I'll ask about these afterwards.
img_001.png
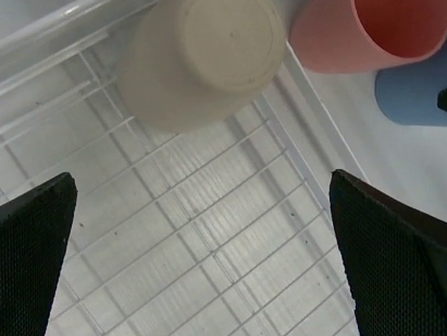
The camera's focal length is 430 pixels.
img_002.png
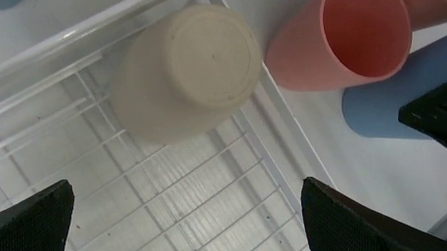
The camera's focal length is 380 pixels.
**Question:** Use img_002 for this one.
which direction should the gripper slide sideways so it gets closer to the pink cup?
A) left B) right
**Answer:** B)

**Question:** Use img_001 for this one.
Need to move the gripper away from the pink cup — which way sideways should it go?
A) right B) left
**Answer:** B)

